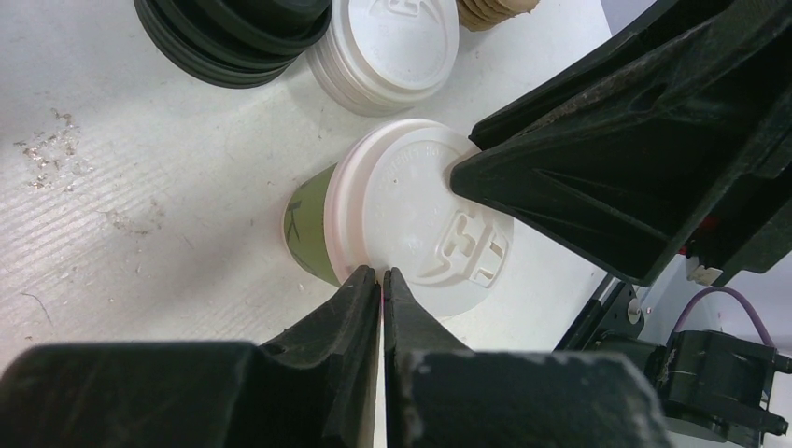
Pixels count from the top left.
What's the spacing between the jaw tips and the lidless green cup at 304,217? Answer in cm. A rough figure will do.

7

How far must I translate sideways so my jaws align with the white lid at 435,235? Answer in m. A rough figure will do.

right 0.02

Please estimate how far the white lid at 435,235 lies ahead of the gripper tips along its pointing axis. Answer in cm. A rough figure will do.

2

